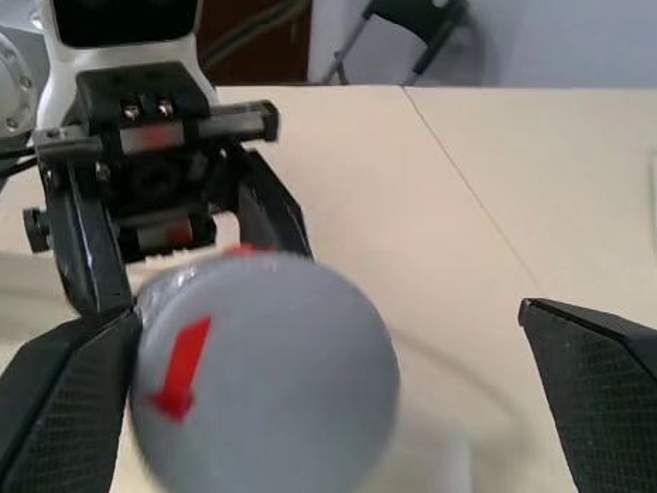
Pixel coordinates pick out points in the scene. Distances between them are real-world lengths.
### How far would I have to move to get from pixel 88,204 to pixel 489,264 in a straight line? No need to be exact.
32 cm

### Where along the depth axis is pixel 211,117, counting from the camera? No need to be exact.
17 cm

### Report the depth value at pixel 88,204. No need to be exact.
15 cm

### Determine whether pixel 45,171 or pixel 574,394 is closer to the camera.
pixel 574,394

